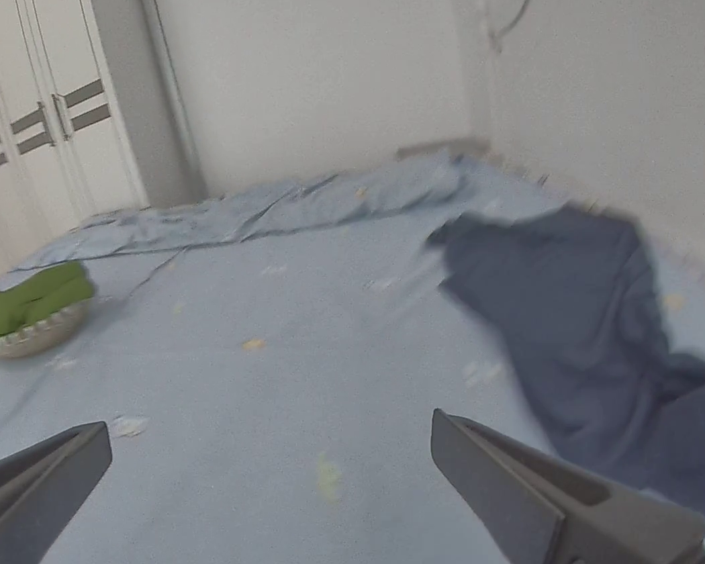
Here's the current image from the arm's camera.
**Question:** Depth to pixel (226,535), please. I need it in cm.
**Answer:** 24.0 centimeters

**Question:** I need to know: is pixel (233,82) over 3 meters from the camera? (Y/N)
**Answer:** N

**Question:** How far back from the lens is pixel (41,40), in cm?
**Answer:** 97.3 centimeters

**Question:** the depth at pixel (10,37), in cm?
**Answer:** 92.5 centimeters

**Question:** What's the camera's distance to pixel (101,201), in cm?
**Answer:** 138.7 centimeters

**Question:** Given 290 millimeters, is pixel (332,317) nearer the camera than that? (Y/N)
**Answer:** N

